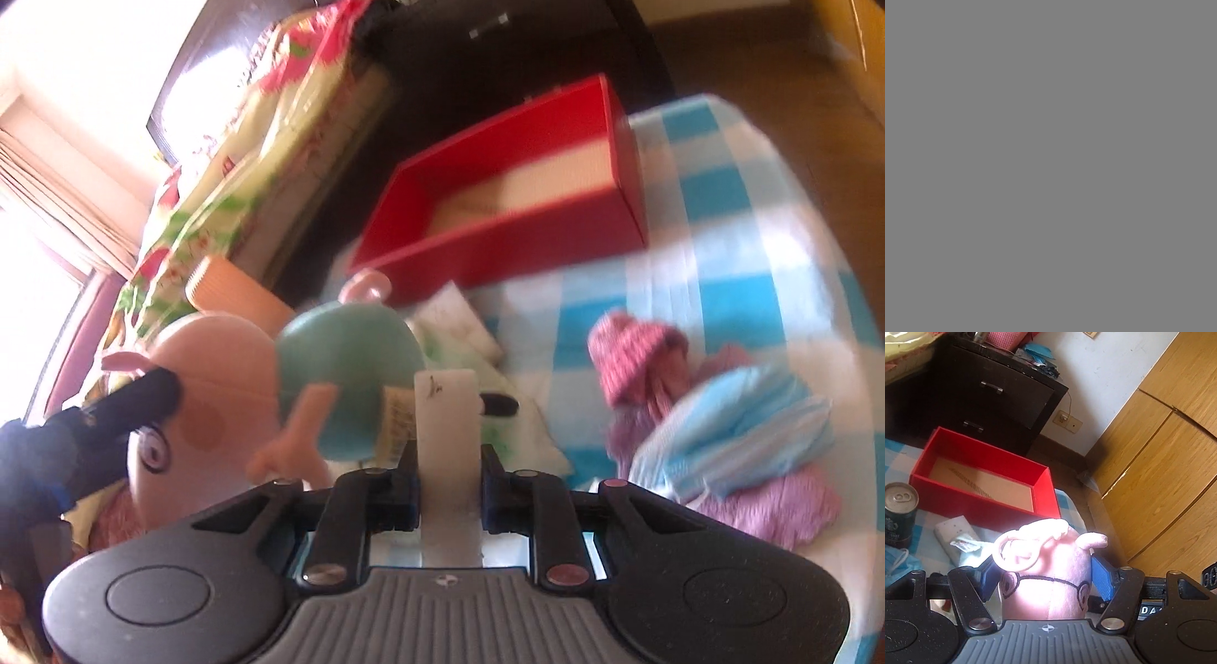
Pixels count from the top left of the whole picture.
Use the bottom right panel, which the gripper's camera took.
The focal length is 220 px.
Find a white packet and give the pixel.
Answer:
[967, 544]

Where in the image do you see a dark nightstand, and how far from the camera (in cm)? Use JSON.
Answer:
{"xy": [1000, 393], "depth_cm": 78.6}

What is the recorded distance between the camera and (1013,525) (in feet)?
1.334

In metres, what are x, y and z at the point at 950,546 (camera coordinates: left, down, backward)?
(0.157, 0.075, -0.319)

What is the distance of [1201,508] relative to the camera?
0.630 metres

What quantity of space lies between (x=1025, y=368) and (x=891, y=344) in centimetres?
51.2

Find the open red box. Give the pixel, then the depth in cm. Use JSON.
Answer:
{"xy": [987, 482], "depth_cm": 49.7}

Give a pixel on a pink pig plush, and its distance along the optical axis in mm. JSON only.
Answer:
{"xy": [1048, 587], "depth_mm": 112}

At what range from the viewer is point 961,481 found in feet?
1.489

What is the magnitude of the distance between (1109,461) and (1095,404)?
37.2 cm

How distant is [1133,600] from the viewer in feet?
0.236

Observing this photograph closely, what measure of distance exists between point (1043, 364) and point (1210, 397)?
2.412ft

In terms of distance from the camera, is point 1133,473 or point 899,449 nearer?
point 899,449

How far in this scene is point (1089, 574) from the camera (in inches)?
4.82

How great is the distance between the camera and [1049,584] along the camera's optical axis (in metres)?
0.113

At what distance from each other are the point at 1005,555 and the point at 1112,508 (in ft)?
3.239

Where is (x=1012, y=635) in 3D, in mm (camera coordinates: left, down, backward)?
(11, 39, -54)

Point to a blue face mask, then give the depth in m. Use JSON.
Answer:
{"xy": [894, 561], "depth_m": 0.234}

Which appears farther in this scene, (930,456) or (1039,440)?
(1039,440)

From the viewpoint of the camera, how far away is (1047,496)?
19.78 inches

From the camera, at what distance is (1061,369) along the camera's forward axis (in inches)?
43.90

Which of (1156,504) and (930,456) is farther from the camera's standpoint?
(1156,504)
